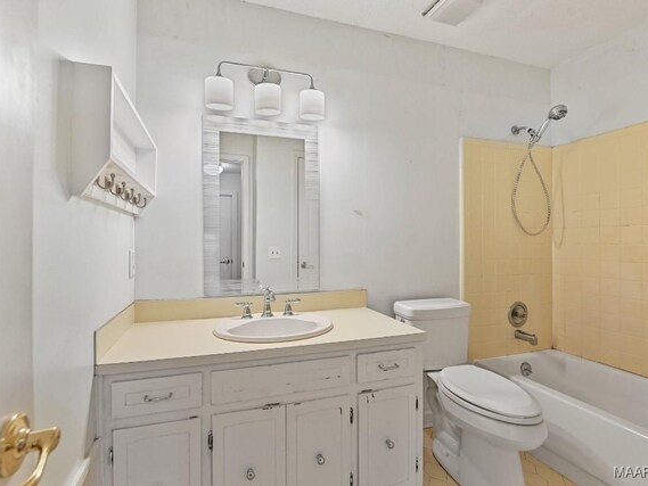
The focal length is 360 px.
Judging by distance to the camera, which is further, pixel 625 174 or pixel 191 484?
pixel 625 174

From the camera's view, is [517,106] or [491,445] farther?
[517,106]

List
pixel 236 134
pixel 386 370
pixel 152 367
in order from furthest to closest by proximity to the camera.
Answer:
pixel 236 134 > pixel 386 370 > pixel 152 367

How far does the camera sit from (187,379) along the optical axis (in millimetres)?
1192

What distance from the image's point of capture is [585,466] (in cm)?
165

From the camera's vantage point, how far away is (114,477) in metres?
1.12

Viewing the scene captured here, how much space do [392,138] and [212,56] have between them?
3.47 feet

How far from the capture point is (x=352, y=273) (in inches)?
79.2

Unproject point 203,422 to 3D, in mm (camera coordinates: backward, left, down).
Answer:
(-1210, 411, 612)

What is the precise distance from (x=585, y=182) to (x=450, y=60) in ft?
3.82

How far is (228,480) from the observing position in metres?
1.23

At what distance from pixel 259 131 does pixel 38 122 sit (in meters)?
1.16

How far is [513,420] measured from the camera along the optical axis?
4.64 feet

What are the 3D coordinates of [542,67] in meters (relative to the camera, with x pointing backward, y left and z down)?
(-2.50, -1.53, -1.22)

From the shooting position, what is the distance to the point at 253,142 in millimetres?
1832

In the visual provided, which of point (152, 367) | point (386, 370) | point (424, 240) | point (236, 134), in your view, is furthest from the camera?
point (424, 240)

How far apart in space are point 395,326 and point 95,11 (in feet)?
5.13

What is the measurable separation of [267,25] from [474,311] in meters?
2.05

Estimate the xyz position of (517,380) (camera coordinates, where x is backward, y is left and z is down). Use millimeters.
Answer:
(-1994, -1080, 769)

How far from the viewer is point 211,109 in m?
1.75

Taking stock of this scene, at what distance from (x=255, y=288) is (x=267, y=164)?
647mm

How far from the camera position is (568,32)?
211 centimetres
